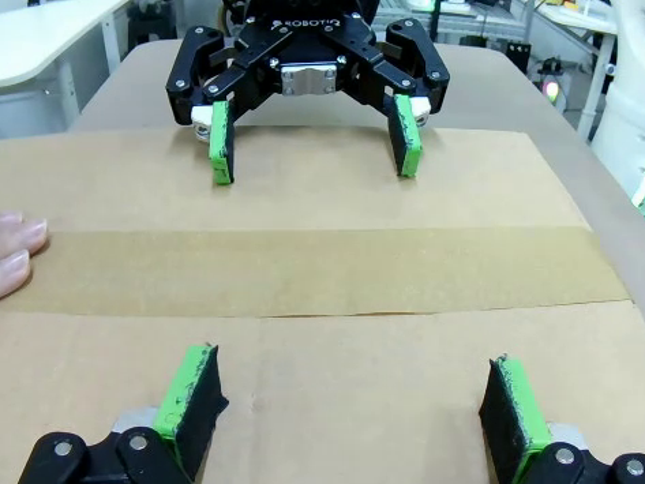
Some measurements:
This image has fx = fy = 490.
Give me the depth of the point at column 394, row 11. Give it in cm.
143.8 cm

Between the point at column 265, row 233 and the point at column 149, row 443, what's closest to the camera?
the point at column 149, row 443

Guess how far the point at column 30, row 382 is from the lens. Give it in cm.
13.8 cm

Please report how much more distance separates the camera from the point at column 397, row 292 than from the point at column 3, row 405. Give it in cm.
4.5 cm

